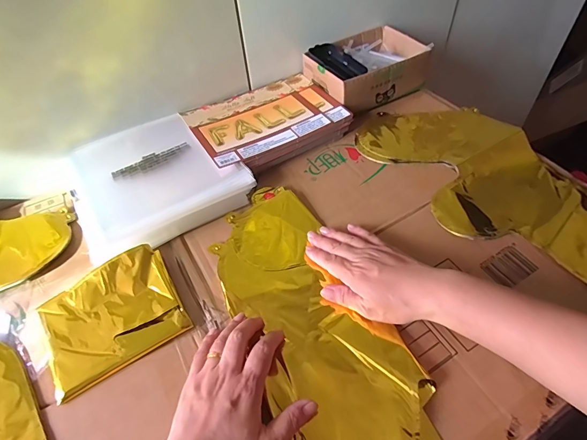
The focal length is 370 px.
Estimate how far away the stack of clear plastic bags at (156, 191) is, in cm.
51.8
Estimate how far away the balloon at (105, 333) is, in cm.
40.2
